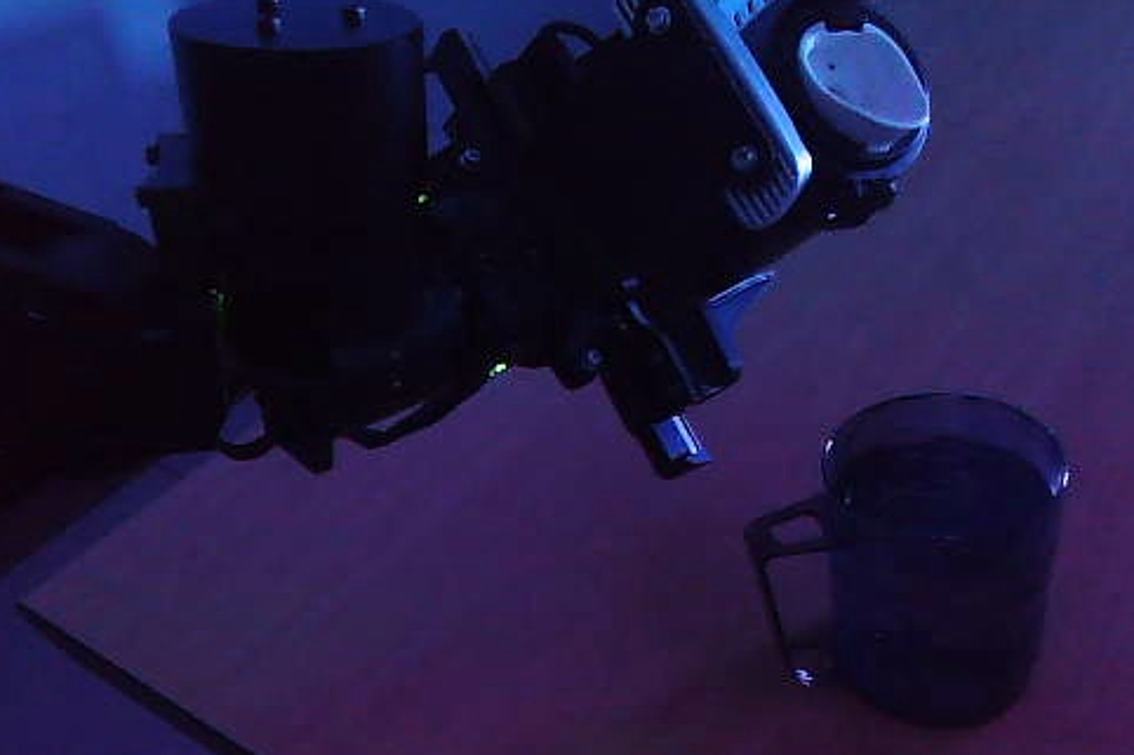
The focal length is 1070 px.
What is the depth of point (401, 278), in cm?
30.1
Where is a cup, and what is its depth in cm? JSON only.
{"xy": [944, 556], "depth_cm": 33.9}
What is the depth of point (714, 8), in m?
0.30
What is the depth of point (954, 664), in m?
0.37
